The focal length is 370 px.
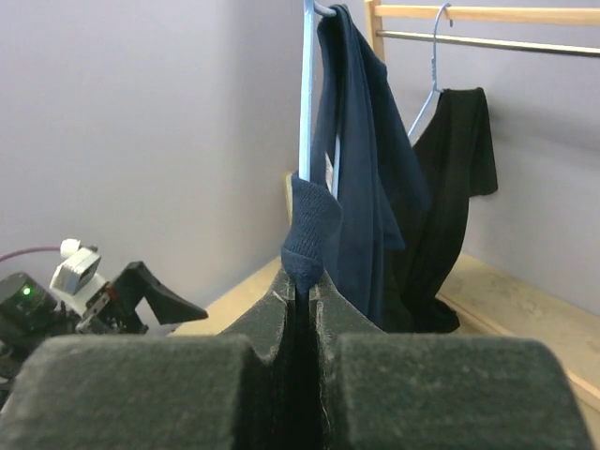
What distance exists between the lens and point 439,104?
1.844 feet

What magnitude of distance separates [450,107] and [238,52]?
47.3 cm

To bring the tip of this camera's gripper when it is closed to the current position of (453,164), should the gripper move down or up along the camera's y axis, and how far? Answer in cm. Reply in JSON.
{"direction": "up", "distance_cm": 12.7}

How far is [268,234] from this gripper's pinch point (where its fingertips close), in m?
0.905

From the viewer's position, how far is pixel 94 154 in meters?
0.694

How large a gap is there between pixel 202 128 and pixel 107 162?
20.8 centimetres

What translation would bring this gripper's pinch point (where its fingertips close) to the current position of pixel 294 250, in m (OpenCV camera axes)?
(-0.003, -0.009, -0.028)

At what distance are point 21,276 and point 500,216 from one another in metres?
0.849

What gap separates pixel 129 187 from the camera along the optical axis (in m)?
0.758

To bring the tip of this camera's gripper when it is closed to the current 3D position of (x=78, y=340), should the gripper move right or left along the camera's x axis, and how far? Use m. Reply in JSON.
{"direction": "left", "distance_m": 0.020}

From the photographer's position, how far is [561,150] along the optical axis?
630mm

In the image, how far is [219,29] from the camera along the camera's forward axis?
0.747m

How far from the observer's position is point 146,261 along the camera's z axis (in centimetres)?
84.5

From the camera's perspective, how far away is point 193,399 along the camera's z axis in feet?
0.102

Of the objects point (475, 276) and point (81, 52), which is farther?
point (475, 276)

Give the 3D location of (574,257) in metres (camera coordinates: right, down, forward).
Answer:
(0.523, 0.053, 0.710)

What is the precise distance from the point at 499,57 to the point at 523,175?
0.741 feet

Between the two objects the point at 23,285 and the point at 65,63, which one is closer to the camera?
the point at 23,285

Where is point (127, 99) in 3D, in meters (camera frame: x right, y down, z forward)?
(-0.339, -0.248, 0.694)

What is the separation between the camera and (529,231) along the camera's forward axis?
2.489ft

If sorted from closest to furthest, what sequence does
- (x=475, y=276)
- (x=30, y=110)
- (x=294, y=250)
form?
(x=294, y=250) < (x=30, y=110) < (x=475, y=276)

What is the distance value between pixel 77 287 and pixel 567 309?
874mm

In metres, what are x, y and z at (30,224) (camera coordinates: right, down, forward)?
(-0.512, -0.010, 0.675)

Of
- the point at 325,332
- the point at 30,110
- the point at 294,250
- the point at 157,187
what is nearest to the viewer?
the point at 325,332

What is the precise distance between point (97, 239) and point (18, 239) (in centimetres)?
13.3

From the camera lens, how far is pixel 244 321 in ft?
0.286

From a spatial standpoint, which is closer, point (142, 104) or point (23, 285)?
point (23, 285)
